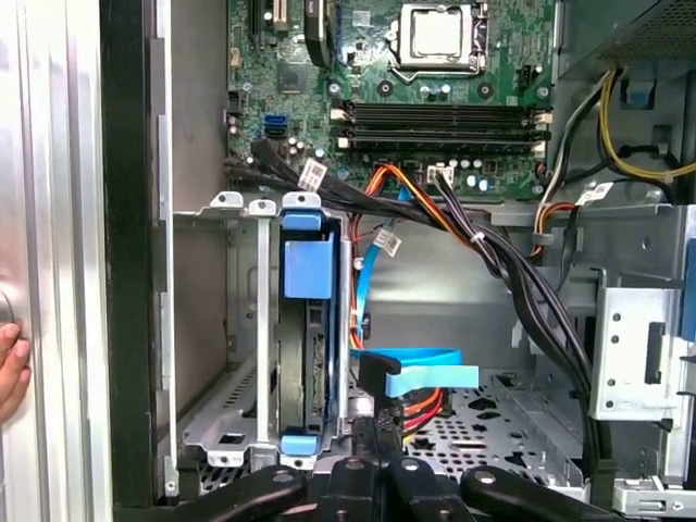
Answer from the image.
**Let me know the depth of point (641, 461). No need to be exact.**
211 millimetres.

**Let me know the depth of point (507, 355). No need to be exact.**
358 millimetres.

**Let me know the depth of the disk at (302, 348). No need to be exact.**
206 millimetres.

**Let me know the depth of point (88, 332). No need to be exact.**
369 millimetres.

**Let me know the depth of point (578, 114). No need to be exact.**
316 millimetres.

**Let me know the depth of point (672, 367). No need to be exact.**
191 millimetres.

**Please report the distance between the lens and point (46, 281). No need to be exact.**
I'd estimate 364 millimetres.

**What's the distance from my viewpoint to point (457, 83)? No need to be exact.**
It's roughly 323 millimetres from the lens.

